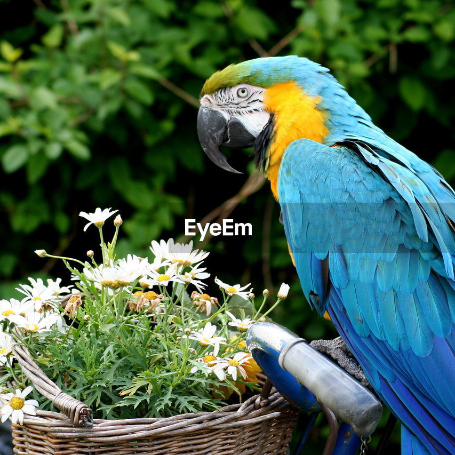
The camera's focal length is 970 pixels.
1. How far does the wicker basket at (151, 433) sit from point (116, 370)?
Approximately 9.5 cm.
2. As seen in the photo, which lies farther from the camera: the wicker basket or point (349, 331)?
Point (349, 331) is further.
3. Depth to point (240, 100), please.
I'd estimate 145.7 cm.
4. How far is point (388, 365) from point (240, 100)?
Best guess: 49.6 cm.
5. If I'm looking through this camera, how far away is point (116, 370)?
Point (116, 370) sits about 105.3 cm away.
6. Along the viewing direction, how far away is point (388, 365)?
That's 117.1 cm.
